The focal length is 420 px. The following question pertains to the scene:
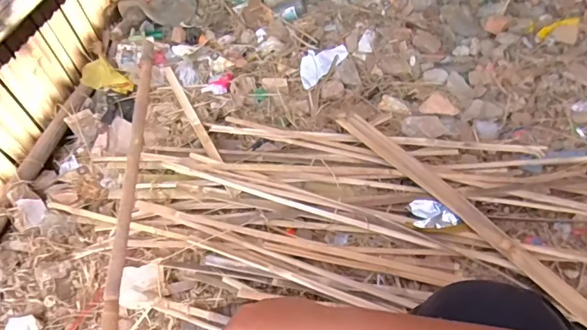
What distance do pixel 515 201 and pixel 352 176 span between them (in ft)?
1.12

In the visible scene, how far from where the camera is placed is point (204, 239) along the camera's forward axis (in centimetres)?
87.8

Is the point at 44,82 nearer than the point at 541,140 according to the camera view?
No

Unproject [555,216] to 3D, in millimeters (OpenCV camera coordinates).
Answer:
(554, 108, 885)

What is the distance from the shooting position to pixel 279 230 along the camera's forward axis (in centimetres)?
88.0

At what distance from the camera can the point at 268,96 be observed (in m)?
1.14

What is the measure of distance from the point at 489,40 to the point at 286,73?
577 millimetres

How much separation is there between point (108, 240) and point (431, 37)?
3.348ft

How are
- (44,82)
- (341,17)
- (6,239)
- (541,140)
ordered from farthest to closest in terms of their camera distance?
(341,17)
(44,82)
(541,140)
(6,239)

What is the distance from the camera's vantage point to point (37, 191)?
3.300 feet

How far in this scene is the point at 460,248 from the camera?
818 mm

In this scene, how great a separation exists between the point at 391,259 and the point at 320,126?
401 mm

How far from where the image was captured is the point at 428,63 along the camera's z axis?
117.0 cm

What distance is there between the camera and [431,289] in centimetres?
79.9

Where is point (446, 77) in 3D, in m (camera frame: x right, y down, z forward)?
(0.409, -0.234, 1.119)

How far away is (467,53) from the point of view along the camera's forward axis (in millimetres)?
1165

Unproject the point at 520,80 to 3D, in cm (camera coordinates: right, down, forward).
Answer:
(59.1, -22.0, 108.7)

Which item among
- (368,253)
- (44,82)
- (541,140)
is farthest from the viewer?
(44,82)

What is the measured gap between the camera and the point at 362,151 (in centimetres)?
94.8

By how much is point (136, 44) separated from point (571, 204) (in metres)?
1.25

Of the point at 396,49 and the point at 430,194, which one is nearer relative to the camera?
the point at 430,194

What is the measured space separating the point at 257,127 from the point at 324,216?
12.86 inches

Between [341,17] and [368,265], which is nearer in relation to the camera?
[368,265]
